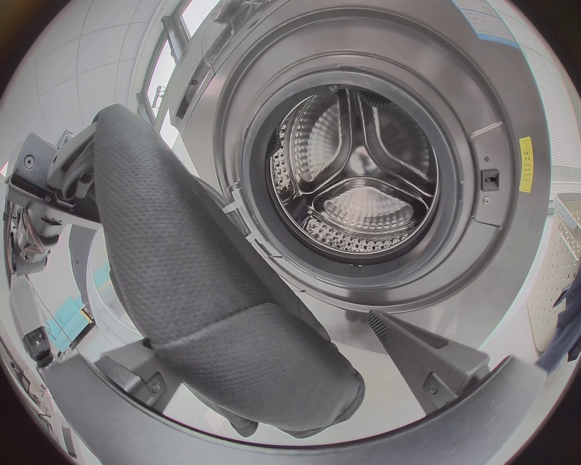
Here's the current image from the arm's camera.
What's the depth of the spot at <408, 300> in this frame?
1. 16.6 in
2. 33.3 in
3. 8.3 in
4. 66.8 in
3. 8.3 in
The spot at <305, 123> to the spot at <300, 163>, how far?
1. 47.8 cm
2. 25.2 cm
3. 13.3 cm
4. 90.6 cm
3. 13.3 cm
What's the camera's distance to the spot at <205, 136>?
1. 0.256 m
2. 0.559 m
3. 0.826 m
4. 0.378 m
1. 0.256 m
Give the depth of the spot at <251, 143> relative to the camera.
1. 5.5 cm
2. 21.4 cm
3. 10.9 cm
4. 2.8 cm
2. 21.4 cm
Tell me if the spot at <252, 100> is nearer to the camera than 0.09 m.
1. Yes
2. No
2. No
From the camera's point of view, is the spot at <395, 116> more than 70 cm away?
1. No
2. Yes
1. No
